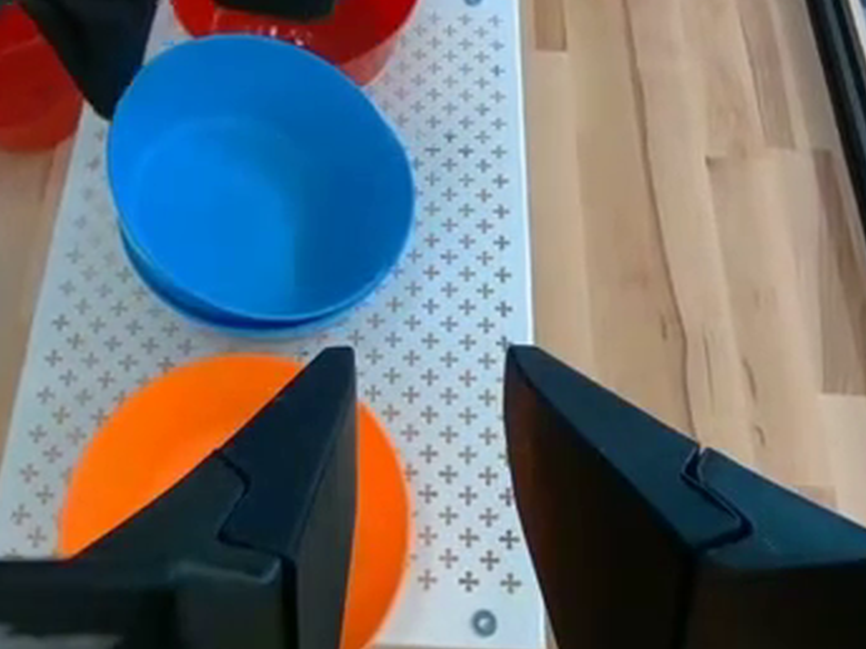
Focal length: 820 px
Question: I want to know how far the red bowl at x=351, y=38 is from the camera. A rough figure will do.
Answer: 16 in

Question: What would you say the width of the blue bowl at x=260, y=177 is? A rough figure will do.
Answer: 5 in

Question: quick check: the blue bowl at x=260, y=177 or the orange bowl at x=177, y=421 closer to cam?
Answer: the orange bowl

